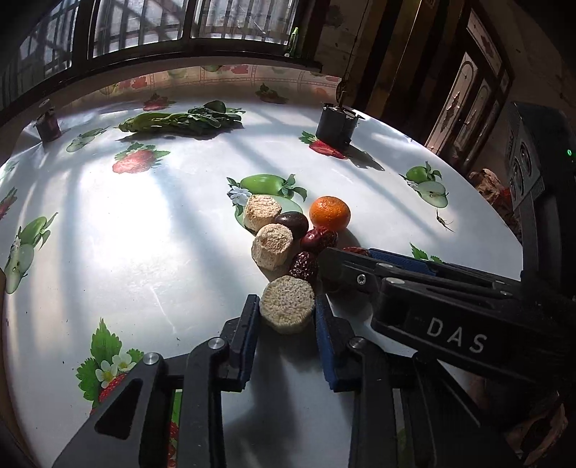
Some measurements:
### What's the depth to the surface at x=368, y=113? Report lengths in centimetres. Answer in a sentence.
In this image, the depth of the surface at x=368, y=113 is roughly 107.6cm.

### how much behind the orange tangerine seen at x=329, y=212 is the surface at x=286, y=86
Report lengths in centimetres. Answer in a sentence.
From the camera, the surface at x=286, y=86 is more distant than the orange tangerine seen at x=329, y=212 by 28.9cm.

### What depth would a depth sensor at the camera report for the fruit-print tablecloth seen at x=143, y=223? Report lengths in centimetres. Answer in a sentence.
The camera sees the fruit-print tablecloth seen at x=143, y=223 at a depth of 14.7cm.

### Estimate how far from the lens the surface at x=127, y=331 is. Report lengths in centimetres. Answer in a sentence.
The photo places the surface at x=127, y=331 at a depth of 9.5cm.

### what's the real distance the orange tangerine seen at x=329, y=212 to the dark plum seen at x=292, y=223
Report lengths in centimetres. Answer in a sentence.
A straight line from the orange tangerine seen at x=329, y=212 to the dark plum seen at x=292, y=223 would be 3.2cm long.

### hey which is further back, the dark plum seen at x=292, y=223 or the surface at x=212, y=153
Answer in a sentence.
Depth comparison of the dark plum seen at x=292, y=223 and the surface at x=212, y=153: the farther is the surface at x=212, y=153.

